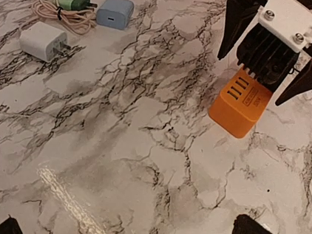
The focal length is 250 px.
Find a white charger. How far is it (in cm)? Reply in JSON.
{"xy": [43, 41], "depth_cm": 26.5}
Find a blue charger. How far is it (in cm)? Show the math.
Position in the image: (114, 13)
Edges: (98, 8), (131, 16)
Span in pixels = sqrt((131 - 98)**2 + (16 - 8)**2) = 34 px
Actual span ~ 4.5 cm
Distance = focal length * actual span / span in pixels = 250 * 4.5 / 34 = 33.1 cm
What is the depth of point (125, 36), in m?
0.33
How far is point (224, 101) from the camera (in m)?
0.23
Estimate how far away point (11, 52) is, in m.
0.29
